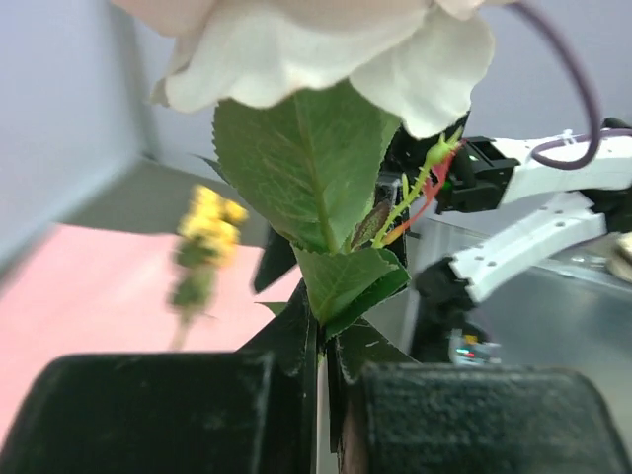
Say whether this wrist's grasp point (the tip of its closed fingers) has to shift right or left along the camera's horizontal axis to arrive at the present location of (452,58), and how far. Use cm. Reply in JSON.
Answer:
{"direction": "right", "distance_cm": 2.1}

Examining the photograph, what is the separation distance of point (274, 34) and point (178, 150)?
102.2 centimetres

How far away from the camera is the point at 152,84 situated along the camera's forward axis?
89.2cm

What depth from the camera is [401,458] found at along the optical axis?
0.03 metres

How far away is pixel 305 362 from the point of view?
0.235 ft

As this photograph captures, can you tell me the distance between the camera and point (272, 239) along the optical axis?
369 mm

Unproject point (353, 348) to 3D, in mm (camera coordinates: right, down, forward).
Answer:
(7, 24, 82)

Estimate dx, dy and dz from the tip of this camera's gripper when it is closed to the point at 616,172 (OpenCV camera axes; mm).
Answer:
(340, -94, 290)

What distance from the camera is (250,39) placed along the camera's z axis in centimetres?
6.0

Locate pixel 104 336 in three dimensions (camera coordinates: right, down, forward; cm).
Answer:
(-33.8, 15.4, 59.6)

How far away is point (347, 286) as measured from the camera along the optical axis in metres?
0.09

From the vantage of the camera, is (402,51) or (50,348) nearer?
(402,51)

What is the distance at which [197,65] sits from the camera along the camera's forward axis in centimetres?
6.3

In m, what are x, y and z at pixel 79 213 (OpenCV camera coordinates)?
(-0.508, -0.050, 0.804)

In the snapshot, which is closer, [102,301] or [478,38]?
[478,38]

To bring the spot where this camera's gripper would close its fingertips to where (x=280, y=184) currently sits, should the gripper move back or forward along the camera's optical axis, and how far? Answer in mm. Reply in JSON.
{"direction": "back", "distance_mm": 62}

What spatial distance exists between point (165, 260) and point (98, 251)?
130mm

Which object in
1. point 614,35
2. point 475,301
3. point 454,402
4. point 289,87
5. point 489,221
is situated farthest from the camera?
point 489,221

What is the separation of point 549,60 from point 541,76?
0.03m

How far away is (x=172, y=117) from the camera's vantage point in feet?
3.08

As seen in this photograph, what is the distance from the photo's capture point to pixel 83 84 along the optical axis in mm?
775

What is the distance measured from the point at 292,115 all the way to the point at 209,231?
26.44 inches

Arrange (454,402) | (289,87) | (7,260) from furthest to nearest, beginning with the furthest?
1. (7,260)
2. (289,87)
3. (454,402)

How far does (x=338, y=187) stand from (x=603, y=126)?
0.54m

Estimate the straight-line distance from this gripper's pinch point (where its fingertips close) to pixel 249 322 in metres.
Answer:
0.52

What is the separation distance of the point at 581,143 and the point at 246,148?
1.596 ft

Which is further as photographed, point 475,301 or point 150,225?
point 150,225
